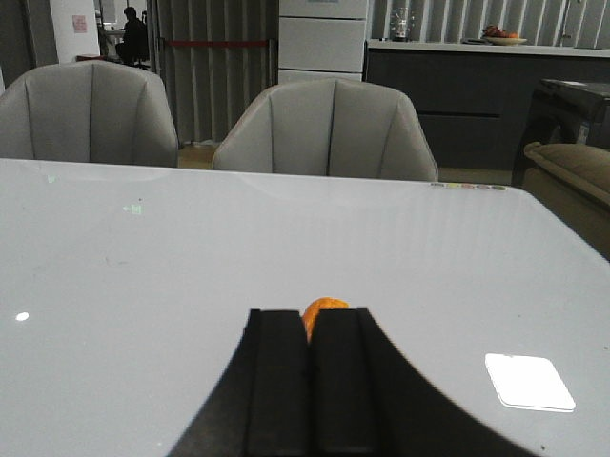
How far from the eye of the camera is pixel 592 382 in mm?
397

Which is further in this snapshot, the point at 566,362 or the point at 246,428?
the point at 566,362

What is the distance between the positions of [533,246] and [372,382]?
0.64m

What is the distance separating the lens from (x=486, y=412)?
362mm

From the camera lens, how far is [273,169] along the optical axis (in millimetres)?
1076

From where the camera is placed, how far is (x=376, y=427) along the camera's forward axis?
0.08m

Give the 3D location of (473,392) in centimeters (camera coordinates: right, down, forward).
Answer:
(13.8, 14.1, 38.1)

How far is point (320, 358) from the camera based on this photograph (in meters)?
0.10

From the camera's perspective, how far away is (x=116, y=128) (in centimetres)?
119.8

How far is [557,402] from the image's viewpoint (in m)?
0.37

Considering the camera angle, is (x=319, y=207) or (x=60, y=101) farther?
(x=60, y=101)

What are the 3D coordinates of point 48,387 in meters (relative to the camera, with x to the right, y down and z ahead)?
(-0.196, 0.132, 0.366)

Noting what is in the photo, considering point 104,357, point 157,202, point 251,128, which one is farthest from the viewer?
point 251,128

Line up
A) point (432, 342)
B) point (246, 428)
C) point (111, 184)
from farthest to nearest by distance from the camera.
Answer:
point (111, 184) → point (432, 342) → point (246, 428)

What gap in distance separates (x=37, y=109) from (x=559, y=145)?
5.158 feet

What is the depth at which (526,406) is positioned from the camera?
370 mm

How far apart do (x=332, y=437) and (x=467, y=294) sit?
0.48 meters

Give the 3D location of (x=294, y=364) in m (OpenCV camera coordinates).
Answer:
(-0.001, 0.029, 0.092)

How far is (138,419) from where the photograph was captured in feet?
1.12

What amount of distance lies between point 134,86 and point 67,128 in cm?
20.8

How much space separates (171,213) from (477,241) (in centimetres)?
44.8

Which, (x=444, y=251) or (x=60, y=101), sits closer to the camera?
(x=444, y=251)

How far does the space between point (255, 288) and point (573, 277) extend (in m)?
0.38
